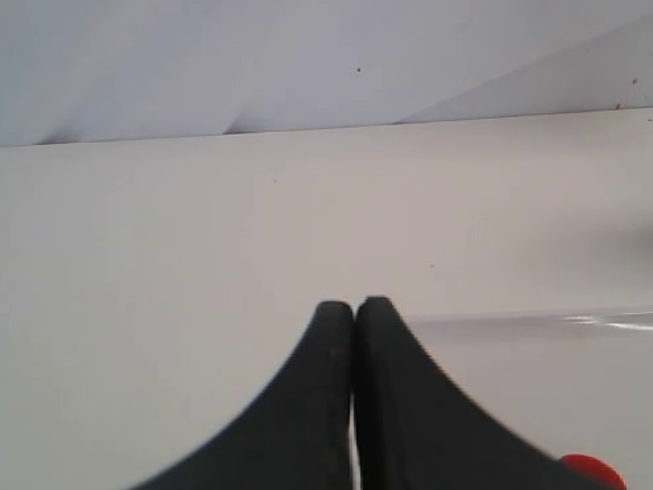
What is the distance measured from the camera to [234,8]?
0.639 metres

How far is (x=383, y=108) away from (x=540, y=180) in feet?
0.651

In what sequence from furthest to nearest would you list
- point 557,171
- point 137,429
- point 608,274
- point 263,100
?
point 263,100, point 557,171, point 608,274, point 137,429

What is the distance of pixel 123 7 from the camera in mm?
642

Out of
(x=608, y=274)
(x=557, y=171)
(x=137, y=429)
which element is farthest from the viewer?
(x=557, y=171)

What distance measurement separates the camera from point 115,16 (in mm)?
648

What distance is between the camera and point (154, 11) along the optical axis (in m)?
0.643

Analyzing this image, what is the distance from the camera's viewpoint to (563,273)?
0.465 metres

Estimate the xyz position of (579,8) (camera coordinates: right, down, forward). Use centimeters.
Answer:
(25.0, -23.3, 63.0)

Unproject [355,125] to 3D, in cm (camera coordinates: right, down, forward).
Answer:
(3.2, -13.1, 71.3)

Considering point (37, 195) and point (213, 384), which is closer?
point (213, 384)

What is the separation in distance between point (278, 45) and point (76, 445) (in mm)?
431

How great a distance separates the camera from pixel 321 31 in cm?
64.9

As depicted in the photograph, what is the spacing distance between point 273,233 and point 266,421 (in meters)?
0.463

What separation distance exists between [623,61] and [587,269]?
0.309m

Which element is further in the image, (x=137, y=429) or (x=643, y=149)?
(x=643, y=149)

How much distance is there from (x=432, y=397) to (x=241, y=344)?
0.356m

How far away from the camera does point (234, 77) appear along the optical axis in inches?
26.88

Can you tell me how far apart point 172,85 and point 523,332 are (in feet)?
1.492

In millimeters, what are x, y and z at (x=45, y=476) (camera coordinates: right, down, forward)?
(-147, 120, 361)

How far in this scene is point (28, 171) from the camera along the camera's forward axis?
0.685 metres

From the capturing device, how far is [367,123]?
0.711 m

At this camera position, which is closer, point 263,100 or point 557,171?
point 557,171
